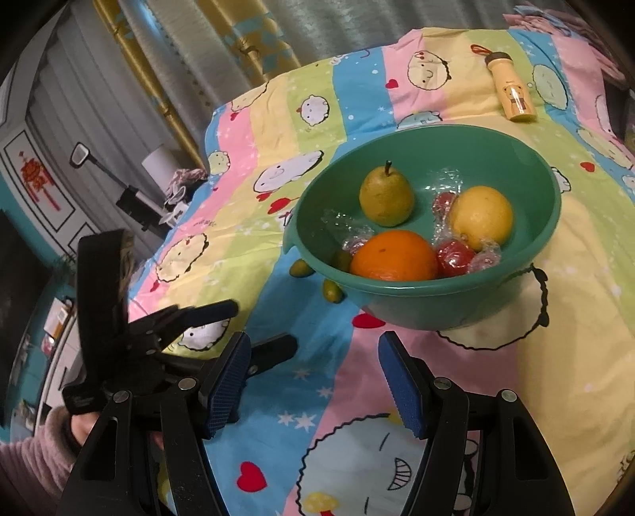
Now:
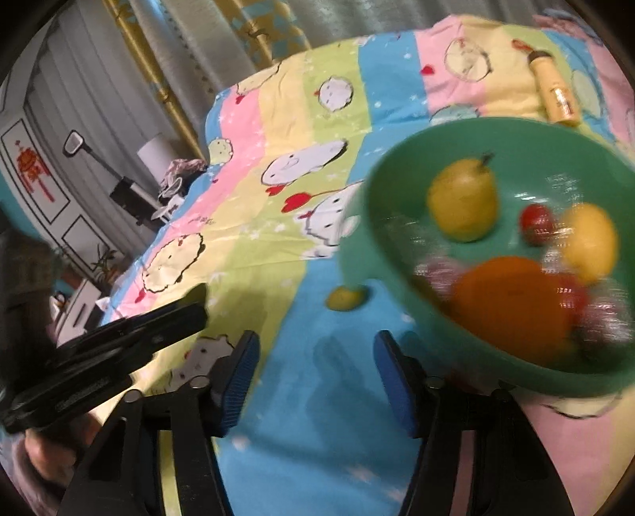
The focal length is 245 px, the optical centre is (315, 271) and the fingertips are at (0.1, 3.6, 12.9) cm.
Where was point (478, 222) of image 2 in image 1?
[390, 211]
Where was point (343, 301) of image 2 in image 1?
[300, 270]
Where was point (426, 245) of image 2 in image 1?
[352, 230]
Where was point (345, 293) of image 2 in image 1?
[301, 264]
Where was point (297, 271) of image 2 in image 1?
[276, 254]
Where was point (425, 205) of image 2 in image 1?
[358, 202]
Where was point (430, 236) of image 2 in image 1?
[362, 224]
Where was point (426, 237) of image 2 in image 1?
[357, 225]
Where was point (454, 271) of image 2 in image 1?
[362, 244]
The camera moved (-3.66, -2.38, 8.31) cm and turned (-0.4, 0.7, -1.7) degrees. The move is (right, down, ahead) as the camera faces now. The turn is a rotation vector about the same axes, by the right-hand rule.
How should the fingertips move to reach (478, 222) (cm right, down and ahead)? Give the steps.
Same point in image 1: (390, 211)
Lens distortion: too large to triangulate
Depth by eye ≈ 13.3 cm
Right of the camera ≈ 10.8 cm
Down from the camera ≈ -3.3 cm
From the fingertips = (right, down, depth) − fingertips = (10.8, -3.3, 13.3) − (0.1, 3.6, 12.9) = (10.7, -6.9, 0.4) cm
If I closed now, would that point be between the fingertips? no
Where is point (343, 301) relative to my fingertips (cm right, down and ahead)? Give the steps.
Same point in image 1: (300, 270)
Lens distortion: small
Corrected for the turn = (300, 270) rotated by (0.4, -0.7, 1.7) degrees = (297, 268)
Parallax in x = 297 − 343 = -46 px
Pixels from centre = 297 − 315 = -18 px
Depth = (focal length × move right − pixels from centre × move ahead) / parallax = (245 × (-3.66) − (-18) × 8.31) / (-46) = (-896.7 − (-149.58)) / (-46) = -747.12 / (-46) = 16.2 cm
Right of the camera = (x − centre x) × depth / focal length = (343 − 315) × 16.2 / 245 = 1.9 cm
Down from the camera = (y − centre y) × depth / focal length = (301 − 271) × 16.2 / 245 = 2.0 cm
From the fingertips = (right, down, depth) − fingertips = (1.9, 2.0, 16.2) − (0.1, 3.6, 12.9) = (1.8, -1.6, 3.3) cm
If I closed now, would that point be between the fingertips? no
